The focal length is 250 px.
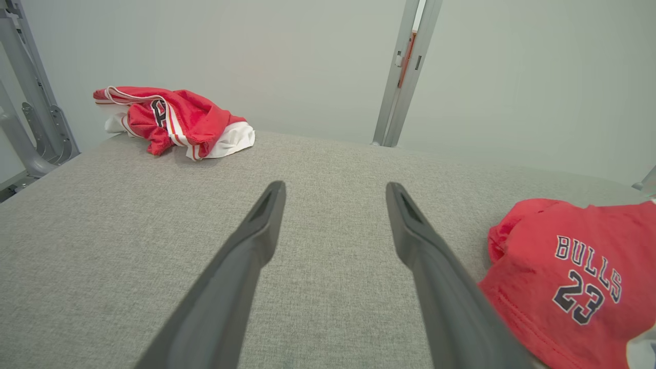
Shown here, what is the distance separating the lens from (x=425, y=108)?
0.710 meters

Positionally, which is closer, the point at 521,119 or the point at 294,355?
the point at 294,355

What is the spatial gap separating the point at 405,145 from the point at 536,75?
0.386 metres

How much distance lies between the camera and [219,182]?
296mm

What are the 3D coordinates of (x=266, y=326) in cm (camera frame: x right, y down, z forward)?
(-4.3, 10.7, 17.5)

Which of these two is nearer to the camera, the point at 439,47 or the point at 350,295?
the point at 350,295

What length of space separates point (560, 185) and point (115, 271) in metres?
0.617

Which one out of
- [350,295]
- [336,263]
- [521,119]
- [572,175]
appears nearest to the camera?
[350,295]

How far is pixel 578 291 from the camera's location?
6.87 inches

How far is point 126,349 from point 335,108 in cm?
66.6

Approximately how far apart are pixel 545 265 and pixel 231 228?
0.262 m

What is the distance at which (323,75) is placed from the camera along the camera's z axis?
2.222ft

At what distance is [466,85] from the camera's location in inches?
26.45

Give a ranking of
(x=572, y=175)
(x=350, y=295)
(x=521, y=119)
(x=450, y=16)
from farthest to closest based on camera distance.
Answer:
1. (x=521, y=119)
2. (x=450, y=16)
3. (x=572, y=175)
4. (x=350, y=295)

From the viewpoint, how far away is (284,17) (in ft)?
1.988

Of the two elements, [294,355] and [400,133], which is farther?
[400,133]

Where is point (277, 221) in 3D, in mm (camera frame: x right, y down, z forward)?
(-18, 17, 92)

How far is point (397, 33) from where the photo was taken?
62.1 centimetres

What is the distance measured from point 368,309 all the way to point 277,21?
2.165 ft

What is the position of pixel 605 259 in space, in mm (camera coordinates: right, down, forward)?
(222, 66, 187)

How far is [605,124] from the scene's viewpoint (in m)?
0.716

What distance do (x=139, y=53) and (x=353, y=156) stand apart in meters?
0.666

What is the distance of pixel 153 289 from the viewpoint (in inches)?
7.32
